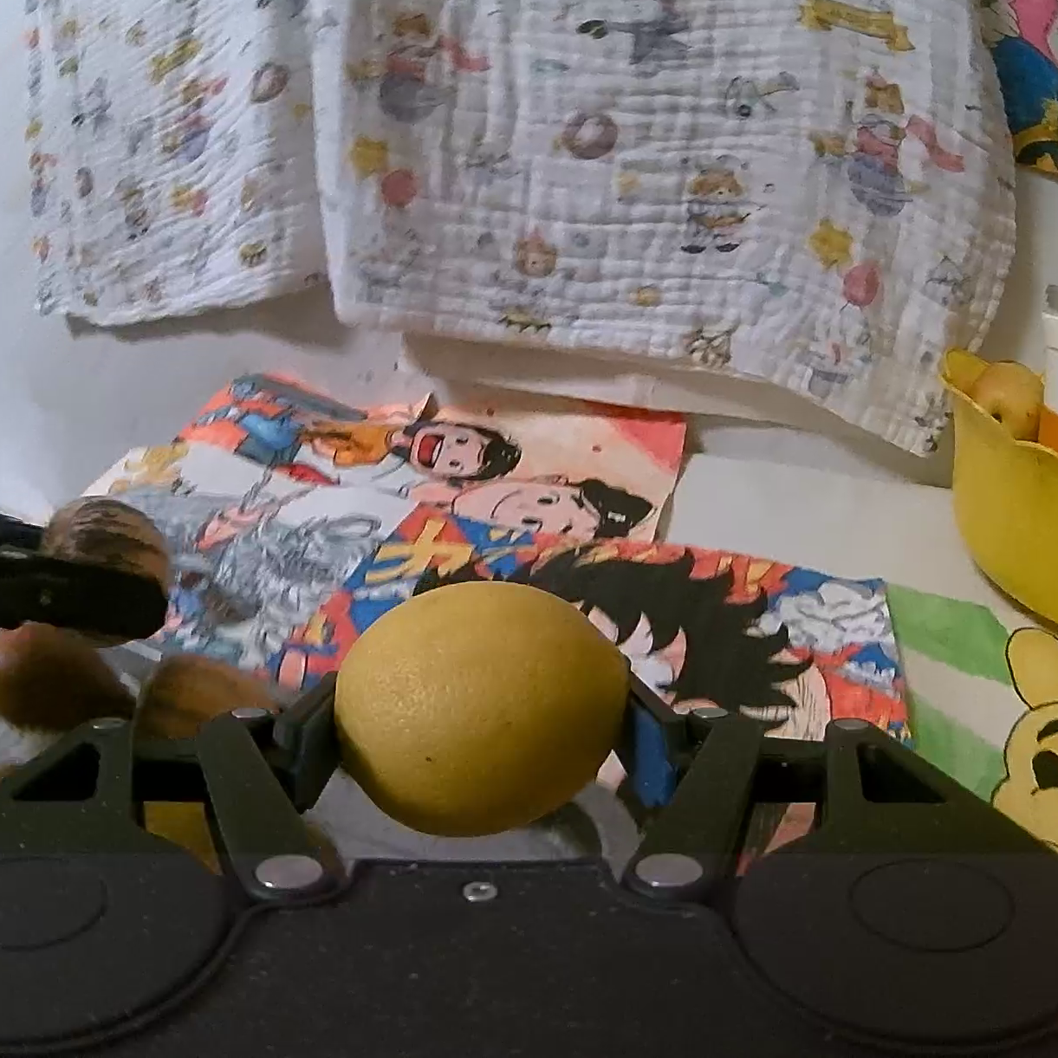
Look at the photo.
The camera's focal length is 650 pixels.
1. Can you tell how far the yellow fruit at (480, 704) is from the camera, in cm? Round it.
10 cm
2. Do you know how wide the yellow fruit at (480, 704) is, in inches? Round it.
2 in
